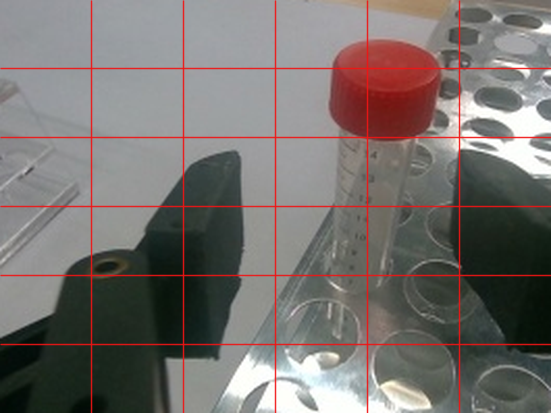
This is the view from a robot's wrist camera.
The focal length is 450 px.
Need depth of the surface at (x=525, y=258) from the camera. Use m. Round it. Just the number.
0.07

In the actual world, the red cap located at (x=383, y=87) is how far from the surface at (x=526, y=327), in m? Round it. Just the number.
0.05

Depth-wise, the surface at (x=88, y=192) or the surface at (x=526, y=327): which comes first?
surface at (x=526, y=327)

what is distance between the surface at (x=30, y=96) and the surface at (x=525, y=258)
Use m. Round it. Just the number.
0.35

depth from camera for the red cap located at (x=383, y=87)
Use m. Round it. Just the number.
0.08

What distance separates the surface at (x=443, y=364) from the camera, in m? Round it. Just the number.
0.11

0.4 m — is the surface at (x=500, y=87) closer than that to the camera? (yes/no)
Yes

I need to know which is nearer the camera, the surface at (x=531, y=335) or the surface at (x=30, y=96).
surface at (x=531, y=335)

